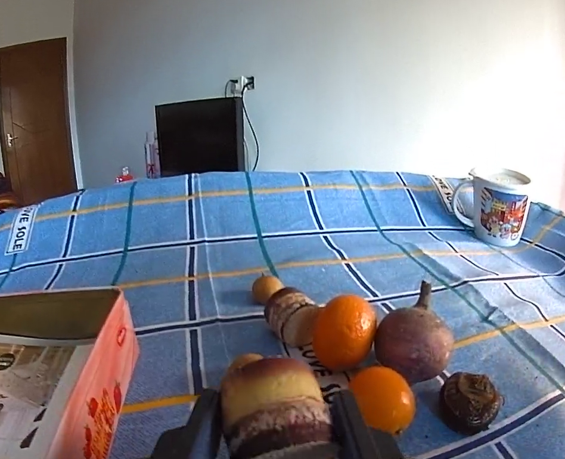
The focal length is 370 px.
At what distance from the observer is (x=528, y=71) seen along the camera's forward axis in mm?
895

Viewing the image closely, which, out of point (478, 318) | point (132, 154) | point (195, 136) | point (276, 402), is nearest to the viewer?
point (276, 402)

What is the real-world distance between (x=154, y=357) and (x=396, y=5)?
1.414 meters

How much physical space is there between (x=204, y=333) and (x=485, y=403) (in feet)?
0.629

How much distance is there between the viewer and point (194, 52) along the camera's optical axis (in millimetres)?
1980

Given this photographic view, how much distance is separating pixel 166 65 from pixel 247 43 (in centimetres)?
80.1

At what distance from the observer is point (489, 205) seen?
1.445 ft

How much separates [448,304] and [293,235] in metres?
0.201

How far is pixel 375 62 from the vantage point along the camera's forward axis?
1.275 meters

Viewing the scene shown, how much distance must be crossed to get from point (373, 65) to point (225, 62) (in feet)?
2.899

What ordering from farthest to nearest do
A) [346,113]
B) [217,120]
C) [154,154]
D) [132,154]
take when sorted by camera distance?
[132,154]
[154,154]
[217,120]
[346,113]

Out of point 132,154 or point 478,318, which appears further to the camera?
point 132,154

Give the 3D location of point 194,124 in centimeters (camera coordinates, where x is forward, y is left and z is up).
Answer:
(184.2, 45.3, 56.7)

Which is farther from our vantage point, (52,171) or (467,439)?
(52,171)

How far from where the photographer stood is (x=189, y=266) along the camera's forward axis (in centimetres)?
35.4

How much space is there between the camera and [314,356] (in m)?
0.227

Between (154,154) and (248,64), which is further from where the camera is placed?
(154,154)

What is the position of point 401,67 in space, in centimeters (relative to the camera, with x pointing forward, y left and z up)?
(121.0, -43.1, 61.7)

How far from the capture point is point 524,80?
3.002 ft

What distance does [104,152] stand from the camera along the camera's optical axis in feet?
10.745

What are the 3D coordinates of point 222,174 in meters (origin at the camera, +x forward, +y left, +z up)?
(0.490, 0.081, 0.076)

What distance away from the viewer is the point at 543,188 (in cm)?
95.8

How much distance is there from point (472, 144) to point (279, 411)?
125.6 cm
